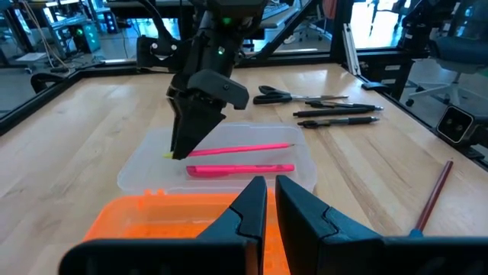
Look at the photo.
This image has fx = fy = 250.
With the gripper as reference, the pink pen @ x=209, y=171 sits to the left.
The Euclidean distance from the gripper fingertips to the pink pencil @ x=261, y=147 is 246 mm.
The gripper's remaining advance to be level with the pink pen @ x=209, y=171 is 179 mm.
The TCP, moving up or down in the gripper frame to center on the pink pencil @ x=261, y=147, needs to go 76 mm down.
